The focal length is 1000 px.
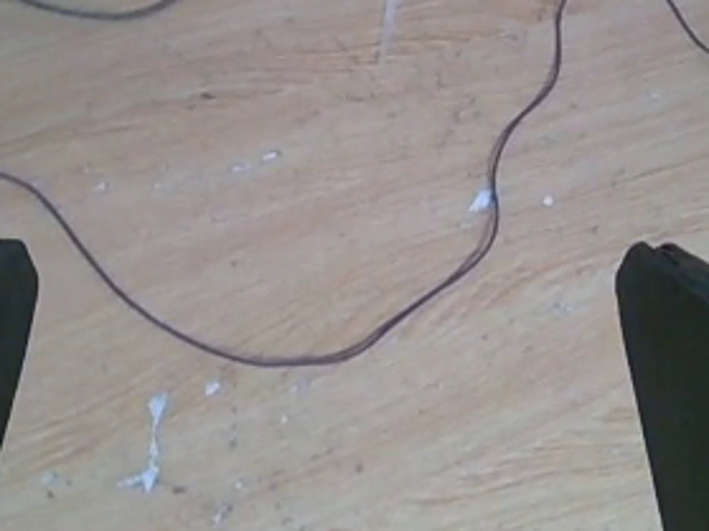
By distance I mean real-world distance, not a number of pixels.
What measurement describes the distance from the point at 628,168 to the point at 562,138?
38 millimetres

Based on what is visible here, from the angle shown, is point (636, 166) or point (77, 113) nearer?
point (77, 113)

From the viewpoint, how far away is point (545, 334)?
1.578 feet

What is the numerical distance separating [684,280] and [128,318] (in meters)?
0.339

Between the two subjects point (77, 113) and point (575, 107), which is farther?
point (575, 107)

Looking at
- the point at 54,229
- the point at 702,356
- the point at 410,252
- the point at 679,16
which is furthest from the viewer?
the point at 679,16

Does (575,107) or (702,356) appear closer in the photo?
(702,356)

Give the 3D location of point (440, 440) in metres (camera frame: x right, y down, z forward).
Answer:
(0.038, 0.077, 0.455)

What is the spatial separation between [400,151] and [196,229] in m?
0.108

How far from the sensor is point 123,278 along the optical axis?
1.430 ft

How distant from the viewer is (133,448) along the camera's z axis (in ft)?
1.379

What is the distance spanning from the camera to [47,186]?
1.433ft

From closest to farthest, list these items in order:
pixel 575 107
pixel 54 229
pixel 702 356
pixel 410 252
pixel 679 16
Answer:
1. pixel 702 356
2. pixel 54 229
3. pixel 410 252
4. pixel 575 107
5. pixel 679 16

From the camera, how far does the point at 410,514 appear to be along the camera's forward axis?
44.4cm

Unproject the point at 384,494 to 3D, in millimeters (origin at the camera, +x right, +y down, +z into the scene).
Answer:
(13, 98, 443)

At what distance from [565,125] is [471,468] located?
7.11 inches

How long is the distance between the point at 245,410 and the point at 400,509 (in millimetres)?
79

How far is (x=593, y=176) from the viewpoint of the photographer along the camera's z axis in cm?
50.9

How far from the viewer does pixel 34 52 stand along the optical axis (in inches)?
17.70

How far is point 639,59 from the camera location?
21.08 inches

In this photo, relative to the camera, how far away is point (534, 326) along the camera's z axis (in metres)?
0.481

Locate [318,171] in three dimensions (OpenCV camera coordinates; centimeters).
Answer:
(-1.7, -4.5, 47.2)
